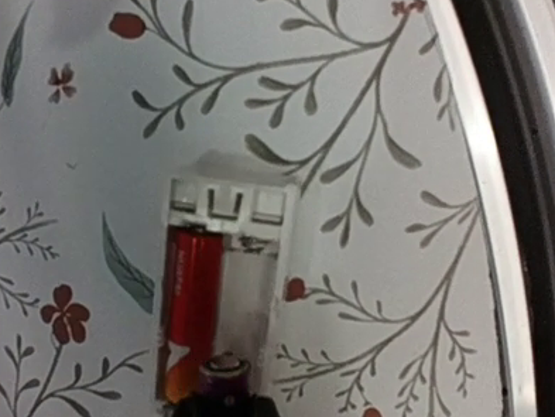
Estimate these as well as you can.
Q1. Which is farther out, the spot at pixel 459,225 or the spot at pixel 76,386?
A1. The spot at pixel 76,386

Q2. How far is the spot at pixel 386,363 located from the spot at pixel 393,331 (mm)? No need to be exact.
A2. 10 millimeters

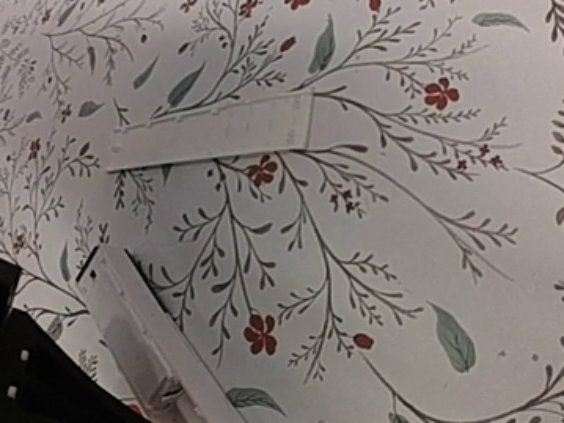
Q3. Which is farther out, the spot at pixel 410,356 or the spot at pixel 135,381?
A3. The spot at pixel 135,381

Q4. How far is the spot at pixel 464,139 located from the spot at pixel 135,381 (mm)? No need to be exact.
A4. 176 millimeters

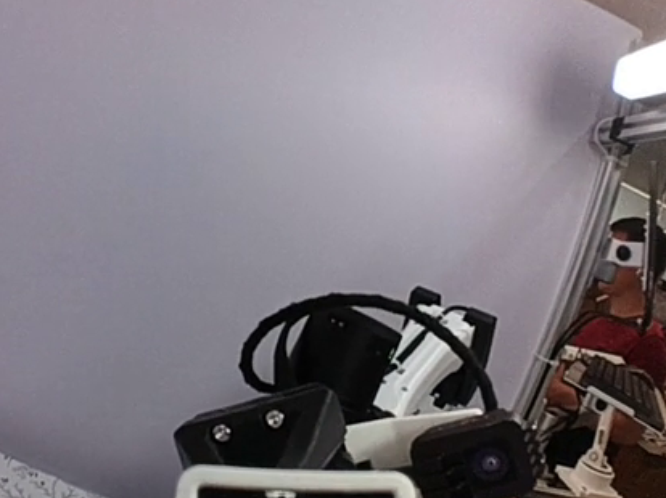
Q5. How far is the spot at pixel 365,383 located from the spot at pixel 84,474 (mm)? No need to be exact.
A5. 666 millimeters

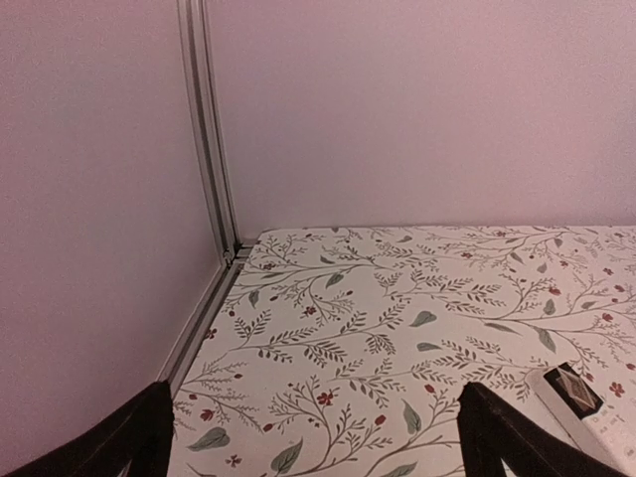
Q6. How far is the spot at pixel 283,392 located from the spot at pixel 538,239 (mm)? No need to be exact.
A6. 414 millimeters

